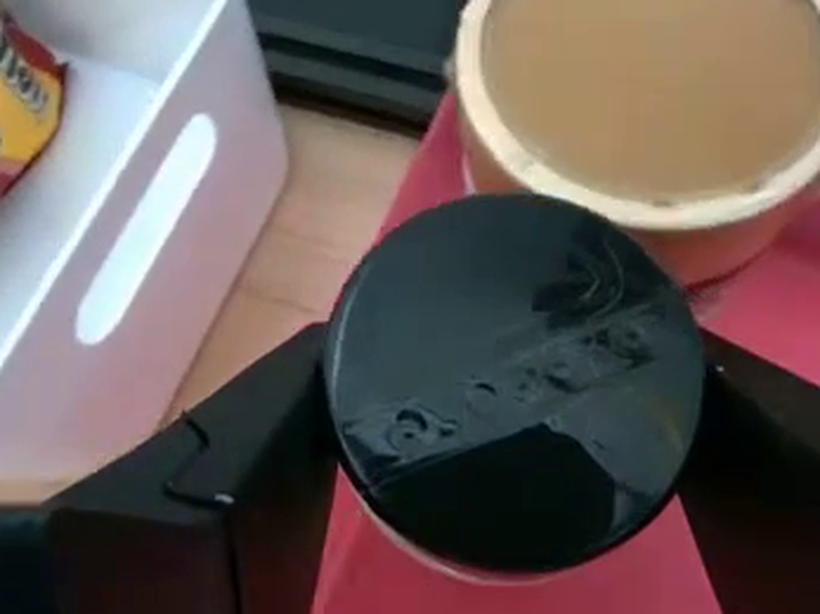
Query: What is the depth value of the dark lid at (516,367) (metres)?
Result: The depth is 0.09 m.
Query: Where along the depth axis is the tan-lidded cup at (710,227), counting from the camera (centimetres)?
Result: Close to 10 cm.
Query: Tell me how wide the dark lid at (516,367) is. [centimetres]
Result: 4 cm or so.
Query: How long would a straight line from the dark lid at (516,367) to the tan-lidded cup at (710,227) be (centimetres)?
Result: Looks like 4 cm.
